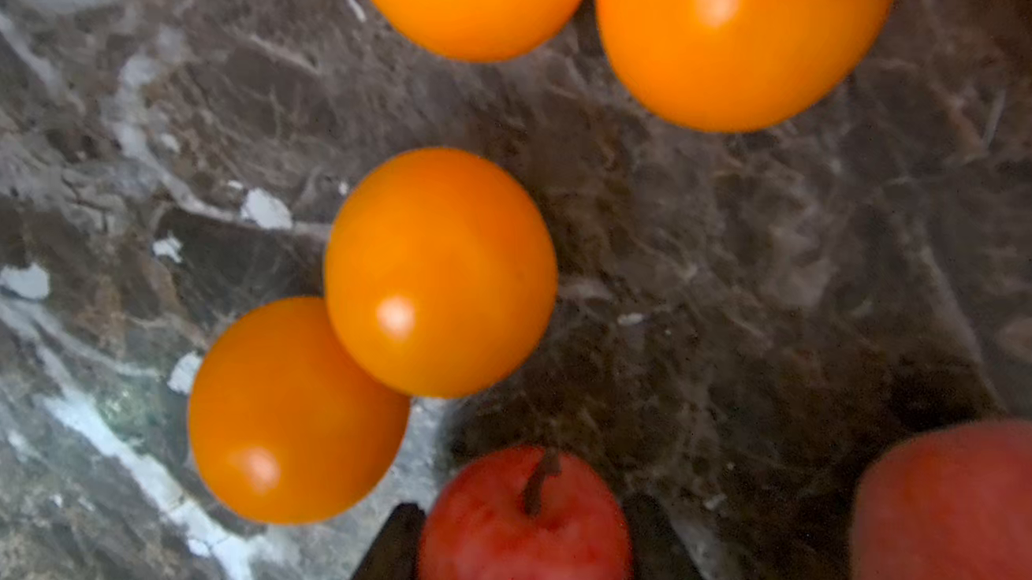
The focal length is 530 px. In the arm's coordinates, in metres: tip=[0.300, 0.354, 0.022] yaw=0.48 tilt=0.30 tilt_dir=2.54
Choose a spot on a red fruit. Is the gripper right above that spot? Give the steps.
Red fruit: pixel (523, 568)
Where the gripper would land: (527, 530)
Error right in the picture ≈ 0.002 m
Error up in the picture ≈ 0.012 m, ignoring height (the point only appears below the landing spot because of the viewpoint)
Picture right, in the arm's axes = (cos(yaw), sin(yaw)) = (cos(0.48), sin(0.48)) = (0.887, 0.462)
Picture up, in the arm's axes = (-sin(yaw), cos(yaw)) = (-0.462, 0.887)
Move = error right · picture right + error up · picture up = 0.002 · (0.887, 0.462) + 0.012 · (-0.462, 0.887) = (-0.004, 0.012) m
Target = tip + move = (0.300, 0.354) + (-0.004, 0.012) = (0.296, 0.366) m
Length of the move = √((-0.004)² + 0.012²) = 0.013 m
Lined up (within 0.02 m)? 0.013 < 0.02, so yes
